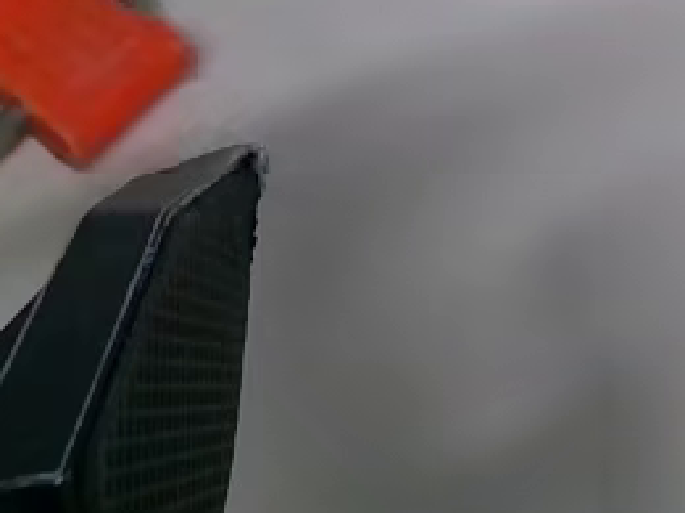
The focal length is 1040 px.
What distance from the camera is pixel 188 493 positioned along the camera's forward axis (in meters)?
0.078

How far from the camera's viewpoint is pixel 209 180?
86 millimetres

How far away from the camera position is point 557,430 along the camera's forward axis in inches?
6.54

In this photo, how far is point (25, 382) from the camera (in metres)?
0.067

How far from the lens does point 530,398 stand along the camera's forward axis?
0.169 metres

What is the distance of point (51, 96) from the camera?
0.170 meters

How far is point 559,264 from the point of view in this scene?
0.182 m

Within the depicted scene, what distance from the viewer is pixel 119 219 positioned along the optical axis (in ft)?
0.256

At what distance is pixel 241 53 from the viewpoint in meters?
0.196
